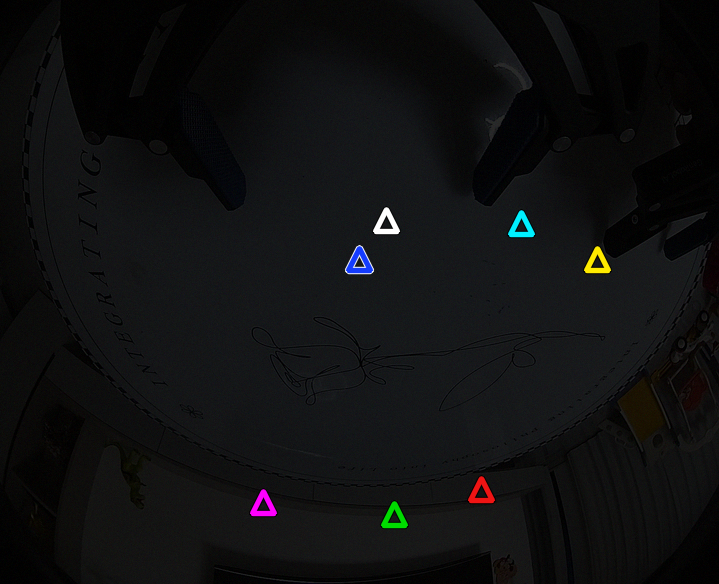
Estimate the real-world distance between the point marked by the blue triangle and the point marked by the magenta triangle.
1.307 m
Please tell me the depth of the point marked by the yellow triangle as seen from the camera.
0.127 m
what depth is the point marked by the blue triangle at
0.134 m
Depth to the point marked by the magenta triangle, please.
0.869 m
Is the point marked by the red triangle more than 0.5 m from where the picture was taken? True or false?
true
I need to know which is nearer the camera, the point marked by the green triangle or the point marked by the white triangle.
the point marked by the white triangle
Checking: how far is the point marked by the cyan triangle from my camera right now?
0.119 m
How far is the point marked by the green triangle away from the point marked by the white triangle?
1.573 m
